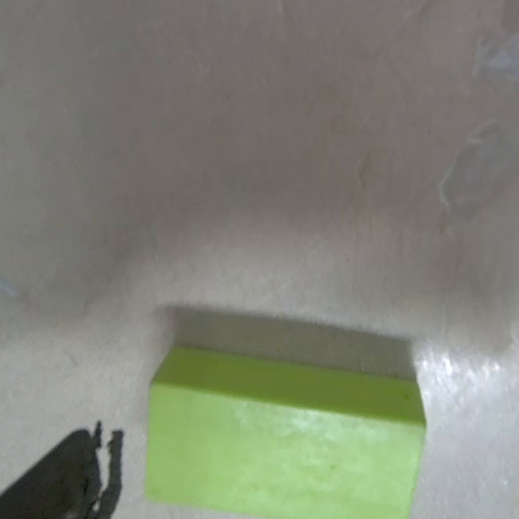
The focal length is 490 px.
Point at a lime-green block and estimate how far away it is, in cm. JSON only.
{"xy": [280, 440], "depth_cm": 10.6}
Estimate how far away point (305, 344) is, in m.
0.116
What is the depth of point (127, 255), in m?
0.113
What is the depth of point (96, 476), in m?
0.095
